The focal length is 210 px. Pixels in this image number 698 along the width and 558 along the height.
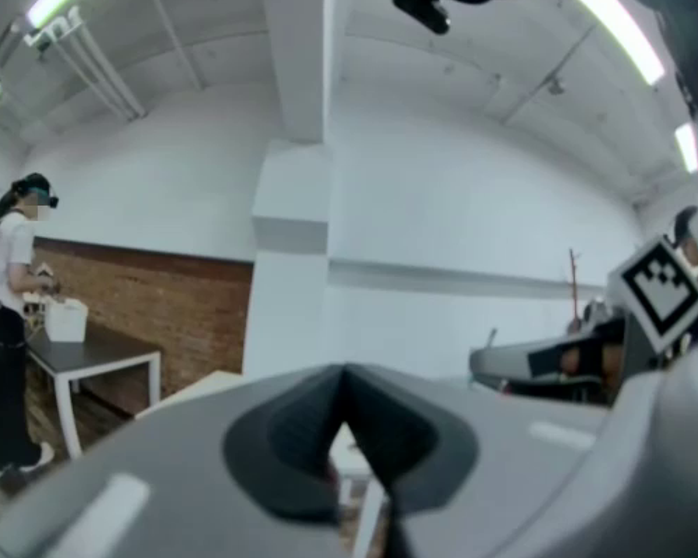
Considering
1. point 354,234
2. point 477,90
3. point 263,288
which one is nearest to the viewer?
point 263,288

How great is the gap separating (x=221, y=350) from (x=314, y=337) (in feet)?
2.159

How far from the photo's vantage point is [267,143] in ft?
4.225

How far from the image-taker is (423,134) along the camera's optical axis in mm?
1432

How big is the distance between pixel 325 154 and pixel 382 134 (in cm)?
62.1

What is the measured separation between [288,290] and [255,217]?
1.393 feet

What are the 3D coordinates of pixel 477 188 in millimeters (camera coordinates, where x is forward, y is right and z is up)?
(1418, 1014, 692)

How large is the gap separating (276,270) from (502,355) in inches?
43.88

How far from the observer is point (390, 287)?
136.8 cm

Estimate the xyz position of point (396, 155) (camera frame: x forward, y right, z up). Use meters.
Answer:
(1.363, 0.353, 0.888)

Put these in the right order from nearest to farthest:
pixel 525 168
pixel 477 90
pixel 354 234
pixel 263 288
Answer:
pixel 263 288 → pixel 354 234 → pixel 477 90 → pixel 525 168

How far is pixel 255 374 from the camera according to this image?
40.87 inches

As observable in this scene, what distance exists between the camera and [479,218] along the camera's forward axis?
1.370 metres

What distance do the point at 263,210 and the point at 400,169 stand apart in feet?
3.196

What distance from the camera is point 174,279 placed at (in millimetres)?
1223

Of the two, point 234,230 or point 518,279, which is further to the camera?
point 518,279

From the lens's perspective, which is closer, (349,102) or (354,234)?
(354,234)

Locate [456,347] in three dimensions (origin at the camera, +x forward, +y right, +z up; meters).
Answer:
(1.363, 0.744, -0.484)

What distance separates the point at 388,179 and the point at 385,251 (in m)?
0.513

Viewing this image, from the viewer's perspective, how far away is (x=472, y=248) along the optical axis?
4.342 ft

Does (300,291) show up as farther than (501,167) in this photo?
No

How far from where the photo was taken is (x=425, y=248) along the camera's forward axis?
1276 mm

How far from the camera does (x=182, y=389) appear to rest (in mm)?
1135
